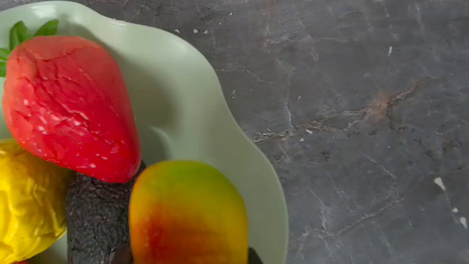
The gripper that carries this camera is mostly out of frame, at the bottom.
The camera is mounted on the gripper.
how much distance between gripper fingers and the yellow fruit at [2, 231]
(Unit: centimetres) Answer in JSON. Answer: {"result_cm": 9.1}
